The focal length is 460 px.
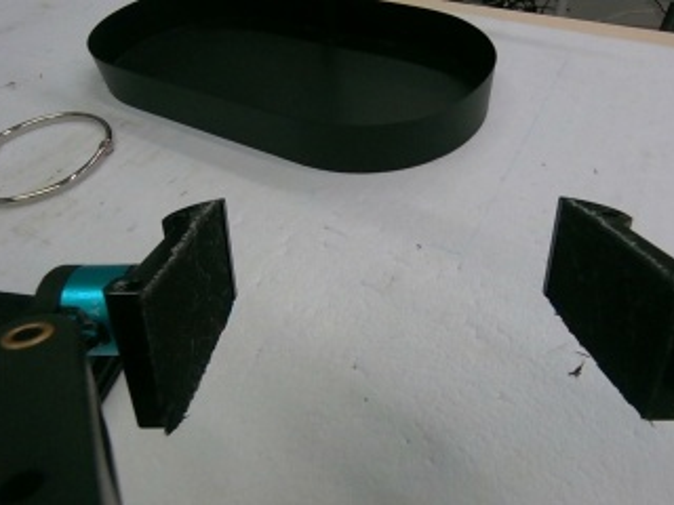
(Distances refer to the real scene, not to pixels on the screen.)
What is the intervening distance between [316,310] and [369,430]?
0.054 m

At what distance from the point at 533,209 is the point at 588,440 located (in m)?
0.109

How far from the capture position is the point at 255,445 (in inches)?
6.03

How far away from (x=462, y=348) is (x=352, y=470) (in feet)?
0.193

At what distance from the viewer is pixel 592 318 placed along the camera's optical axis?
3.70 inches

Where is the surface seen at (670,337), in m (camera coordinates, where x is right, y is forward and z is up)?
(0.055, 0.073, -0.014)

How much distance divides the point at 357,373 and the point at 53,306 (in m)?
0.108

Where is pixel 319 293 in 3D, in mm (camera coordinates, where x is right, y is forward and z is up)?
(-7, 193, -17)

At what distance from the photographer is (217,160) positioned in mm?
265

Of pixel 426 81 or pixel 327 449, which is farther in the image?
pixel 426 81

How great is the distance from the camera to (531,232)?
8.02 inches

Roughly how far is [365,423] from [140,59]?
0.340 m

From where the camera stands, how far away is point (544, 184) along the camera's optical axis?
22.5cm

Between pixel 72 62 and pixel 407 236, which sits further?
pixel 72 62

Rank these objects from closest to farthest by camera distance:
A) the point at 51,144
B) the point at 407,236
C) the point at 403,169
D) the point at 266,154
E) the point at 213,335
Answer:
the point at 213,335
the point at 407,236
the point at 403,169
the point at 266,154
the point at 51,144

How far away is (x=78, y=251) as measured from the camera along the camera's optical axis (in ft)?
0.739

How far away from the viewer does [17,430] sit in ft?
0.170

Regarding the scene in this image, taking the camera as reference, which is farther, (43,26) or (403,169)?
(43,26)

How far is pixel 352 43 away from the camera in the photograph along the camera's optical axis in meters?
0.349

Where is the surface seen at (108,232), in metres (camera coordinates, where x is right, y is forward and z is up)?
(-0.114, 0.233, 0.010)

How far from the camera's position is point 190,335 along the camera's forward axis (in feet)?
0.293

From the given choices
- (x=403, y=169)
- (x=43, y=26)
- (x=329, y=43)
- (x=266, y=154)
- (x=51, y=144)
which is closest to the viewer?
(x=403, y=169)

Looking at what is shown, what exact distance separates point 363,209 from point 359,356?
8.1 centimetres
